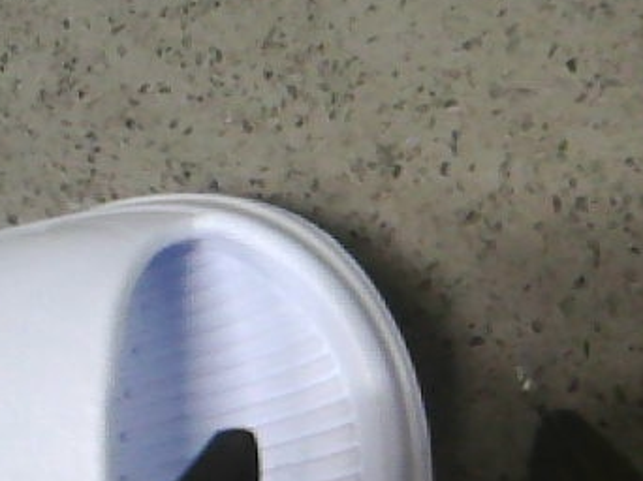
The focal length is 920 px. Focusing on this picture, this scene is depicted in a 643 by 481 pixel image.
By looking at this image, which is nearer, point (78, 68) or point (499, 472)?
point (499, 472)

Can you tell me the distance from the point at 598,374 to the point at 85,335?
91mm

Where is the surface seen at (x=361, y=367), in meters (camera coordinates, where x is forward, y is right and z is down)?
(0.154, 0.007, 0.021)

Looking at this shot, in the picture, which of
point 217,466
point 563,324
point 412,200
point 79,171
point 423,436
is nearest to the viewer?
point 217,466

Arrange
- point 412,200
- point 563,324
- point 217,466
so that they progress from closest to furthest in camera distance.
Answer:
point 217,466, point 563,324, point 412,200

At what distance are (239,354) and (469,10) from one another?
8.9 centimetres

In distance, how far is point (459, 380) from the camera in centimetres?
17.5

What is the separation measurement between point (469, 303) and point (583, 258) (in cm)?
2.4

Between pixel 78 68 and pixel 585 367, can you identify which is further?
pixel 78 68

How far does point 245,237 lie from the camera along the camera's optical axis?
0.574ft

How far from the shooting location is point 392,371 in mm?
152

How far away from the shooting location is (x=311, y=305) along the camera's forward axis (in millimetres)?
164

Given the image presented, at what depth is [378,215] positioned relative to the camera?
0.193 m

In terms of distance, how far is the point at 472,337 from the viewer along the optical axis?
0.176 meters

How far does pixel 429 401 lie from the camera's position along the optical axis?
17.6 centimetres

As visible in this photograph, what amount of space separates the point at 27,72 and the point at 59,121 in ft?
0.065

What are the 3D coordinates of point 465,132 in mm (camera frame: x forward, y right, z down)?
(190, 30, -23)

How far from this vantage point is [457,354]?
0.579 feet

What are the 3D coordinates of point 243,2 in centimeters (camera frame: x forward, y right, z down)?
(22.5, -1.9, -5.7)

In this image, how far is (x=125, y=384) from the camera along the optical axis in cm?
16.5

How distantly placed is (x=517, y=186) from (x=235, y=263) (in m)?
0.058

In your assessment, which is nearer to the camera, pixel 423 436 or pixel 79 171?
pixel 423 436

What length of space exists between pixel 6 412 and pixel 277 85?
94 mm
